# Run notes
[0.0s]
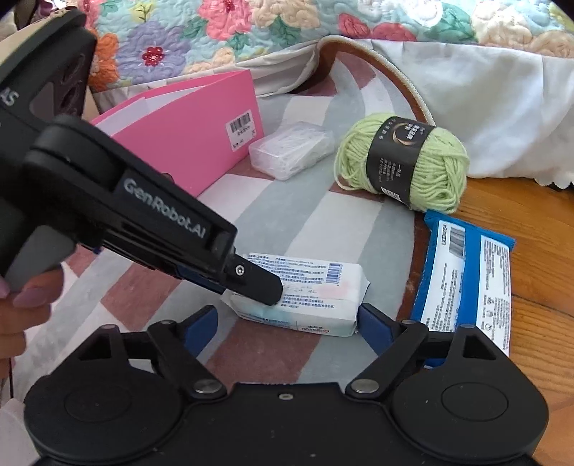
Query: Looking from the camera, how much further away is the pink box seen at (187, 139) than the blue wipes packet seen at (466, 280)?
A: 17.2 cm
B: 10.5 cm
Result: B
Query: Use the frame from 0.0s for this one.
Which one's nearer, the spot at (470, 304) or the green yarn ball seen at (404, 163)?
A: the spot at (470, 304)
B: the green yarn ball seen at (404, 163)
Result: A
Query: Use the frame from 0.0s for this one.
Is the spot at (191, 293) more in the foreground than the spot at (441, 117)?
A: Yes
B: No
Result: A
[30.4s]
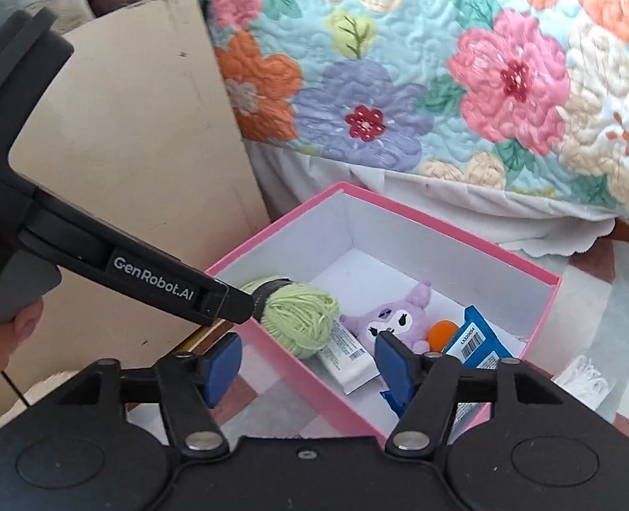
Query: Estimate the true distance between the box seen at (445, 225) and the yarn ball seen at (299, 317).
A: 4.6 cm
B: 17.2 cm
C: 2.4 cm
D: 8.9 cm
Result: B
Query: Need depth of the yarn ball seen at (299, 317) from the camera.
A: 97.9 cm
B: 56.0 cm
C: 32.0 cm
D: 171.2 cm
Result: C
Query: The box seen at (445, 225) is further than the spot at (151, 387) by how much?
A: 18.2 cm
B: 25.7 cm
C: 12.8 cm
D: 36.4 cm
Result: B
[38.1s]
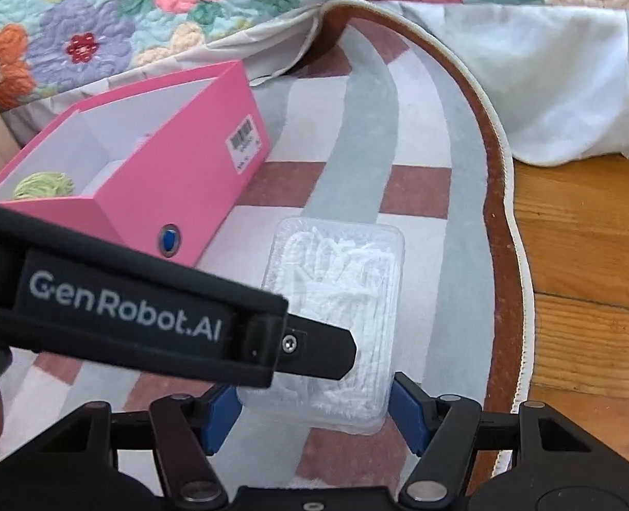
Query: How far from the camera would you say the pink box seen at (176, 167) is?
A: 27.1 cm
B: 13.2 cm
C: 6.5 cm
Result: A
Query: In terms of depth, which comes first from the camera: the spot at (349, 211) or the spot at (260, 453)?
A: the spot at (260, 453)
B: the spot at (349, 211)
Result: A
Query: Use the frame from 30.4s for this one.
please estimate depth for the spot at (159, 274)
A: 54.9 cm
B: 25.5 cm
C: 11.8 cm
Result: C
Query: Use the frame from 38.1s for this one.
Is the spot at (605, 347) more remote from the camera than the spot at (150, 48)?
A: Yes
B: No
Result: B
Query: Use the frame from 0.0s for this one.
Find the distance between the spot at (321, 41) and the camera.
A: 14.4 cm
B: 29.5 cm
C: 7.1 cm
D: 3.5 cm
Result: B
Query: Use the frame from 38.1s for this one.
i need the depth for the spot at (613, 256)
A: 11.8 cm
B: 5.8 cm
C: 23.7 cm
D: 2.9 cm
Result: C
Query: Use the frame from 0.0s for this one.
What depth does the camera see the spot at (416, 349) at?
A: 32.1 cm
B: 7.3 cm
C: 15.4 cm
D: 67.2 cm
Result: B
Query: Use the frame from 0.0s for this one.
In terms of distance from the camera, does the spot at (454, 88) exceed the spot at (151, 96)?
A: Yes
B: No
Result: B
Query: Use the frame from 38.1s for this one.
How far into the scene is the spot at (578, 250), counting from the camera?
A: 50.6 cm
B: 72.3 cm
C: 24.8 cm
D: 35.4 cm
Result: C
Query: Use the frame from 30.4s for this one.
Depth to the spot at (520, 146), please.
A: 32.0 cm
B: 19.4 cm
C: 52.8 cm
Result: A
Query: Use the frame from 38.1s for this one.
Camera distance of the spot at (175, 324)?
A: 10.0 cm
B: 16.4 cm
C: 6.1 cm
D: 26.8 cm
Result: C
